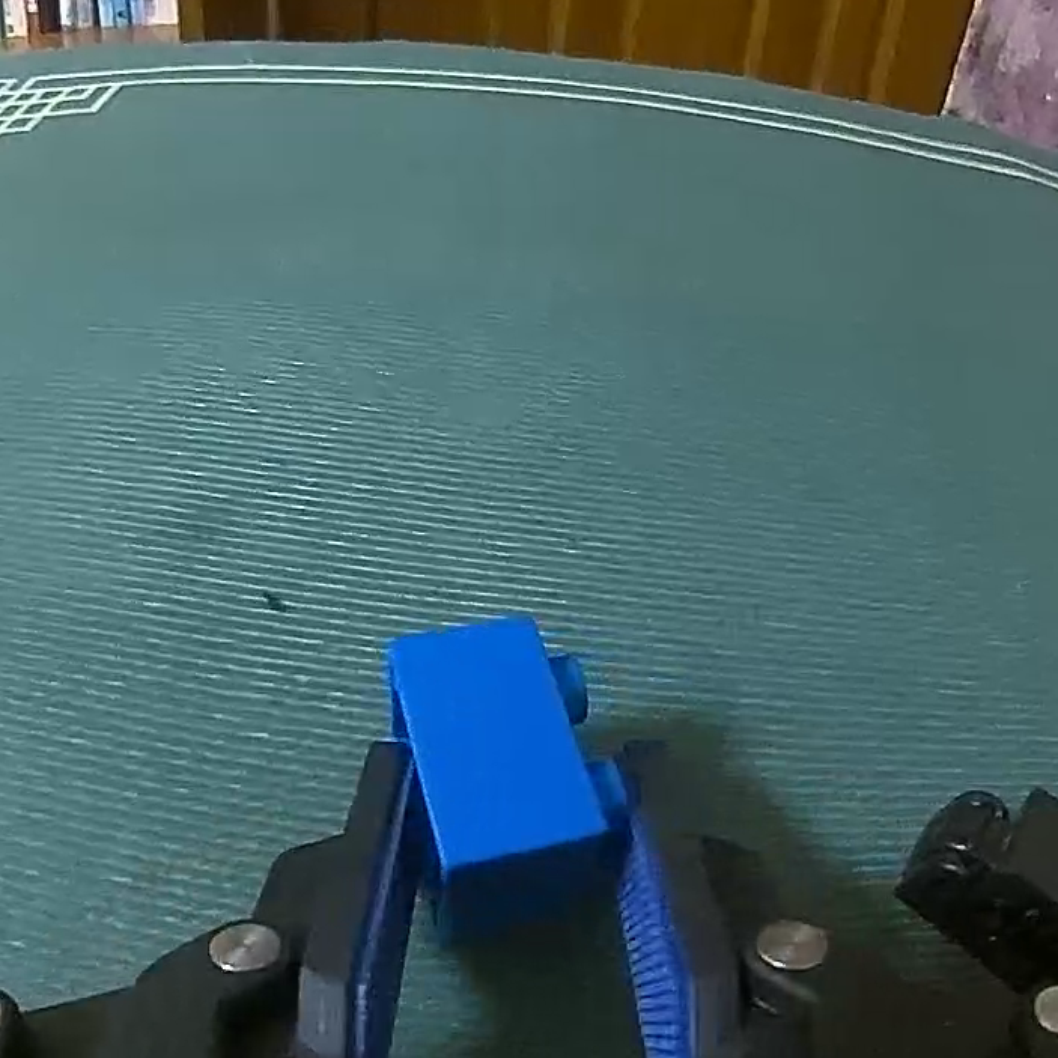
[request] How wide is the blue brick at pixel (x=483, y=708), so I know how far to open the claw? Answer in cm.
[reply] 2.0 cm
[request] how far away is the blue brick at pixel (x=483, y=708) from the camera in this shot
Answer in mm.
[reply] 113 mm
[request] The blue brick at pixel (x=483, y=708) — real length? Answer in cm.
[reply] 3.9 cm
